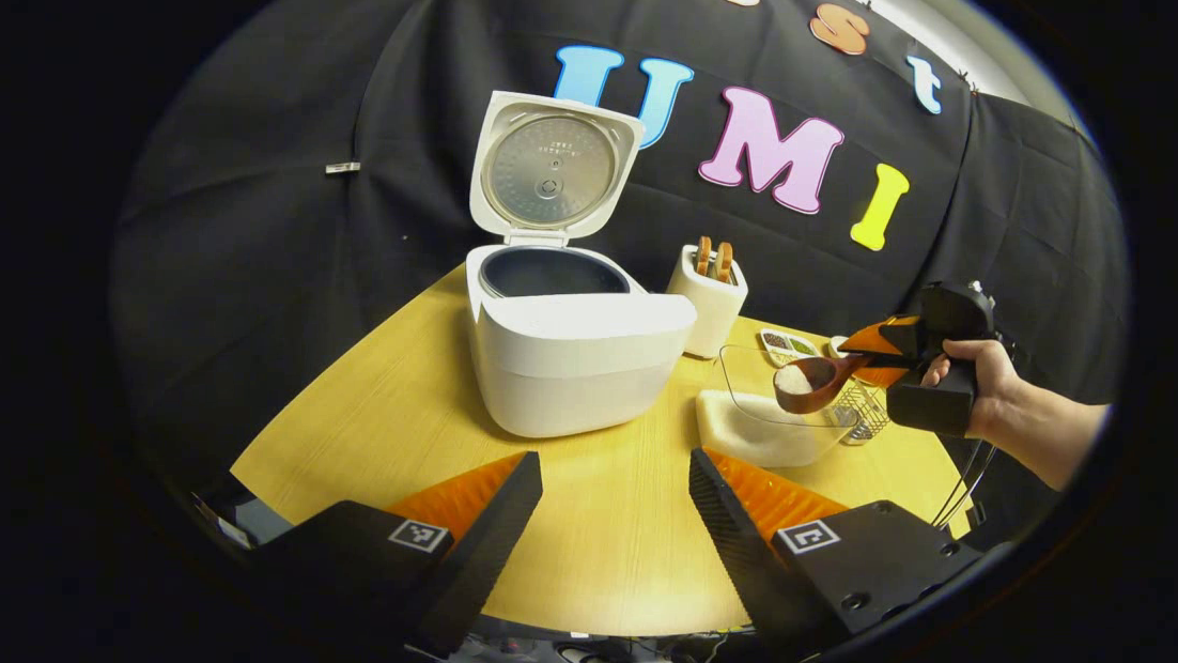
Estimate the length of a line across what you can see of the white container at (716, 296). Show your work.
Physical size ≈ 13.1 cm
Opposite edges: (667, 289), (736, 317)
Size in the image = sqrt((736 - 667)^2 + (317 - 289)^2) = 74 px
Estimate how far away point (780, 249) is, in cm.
80.6
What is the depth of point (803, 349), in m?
0.697
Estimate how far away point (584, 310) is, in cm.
30.9
